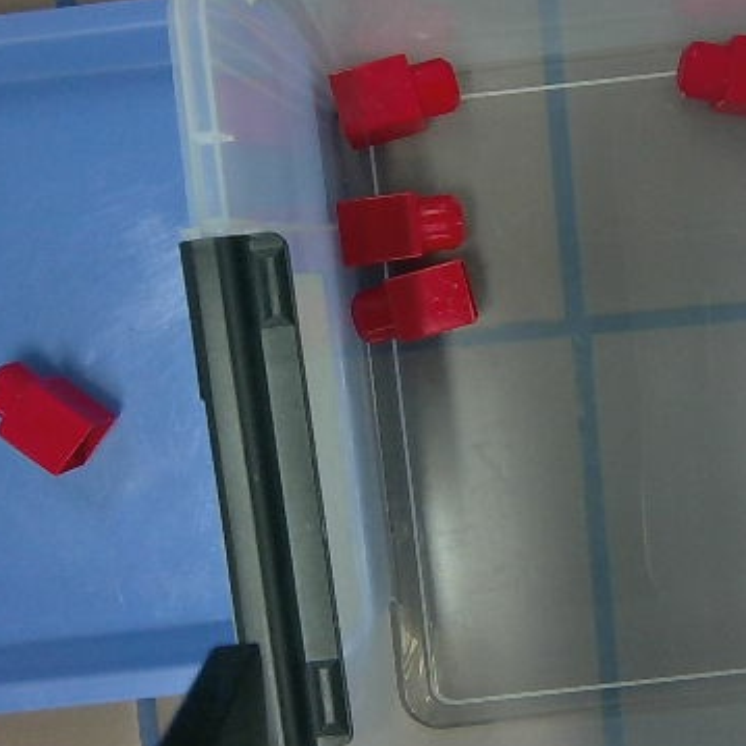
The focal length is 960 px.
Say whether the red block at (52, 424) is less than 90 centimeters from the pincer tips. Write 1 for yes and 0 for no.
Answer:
1
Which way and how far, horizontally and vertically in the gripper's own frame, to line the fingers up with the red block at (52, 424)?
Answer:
left: 21.7 centimeters, down: 2.9 centimeters
